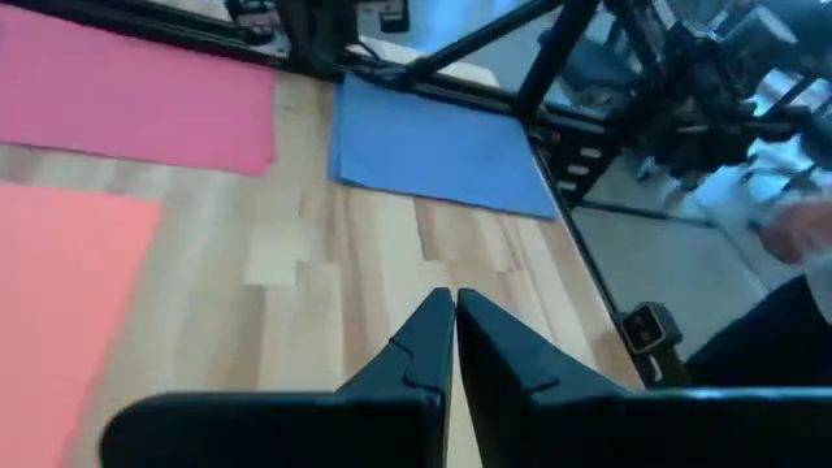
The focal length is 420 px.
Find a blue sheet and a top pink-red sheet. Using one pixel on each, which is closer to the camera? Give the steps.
Blue sheet: at (423, 147), depth ≈ 60.0 cm
Top pink-red sheet: at (111, 95), depth ≈ 46.7 cm
Comparison: 46.7 < 60.0
Closer to the camera: top pink-red sheet
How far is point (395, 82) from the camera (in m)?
0.68
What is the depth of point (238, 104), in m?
0.53
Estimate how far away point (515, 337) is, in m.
0.08
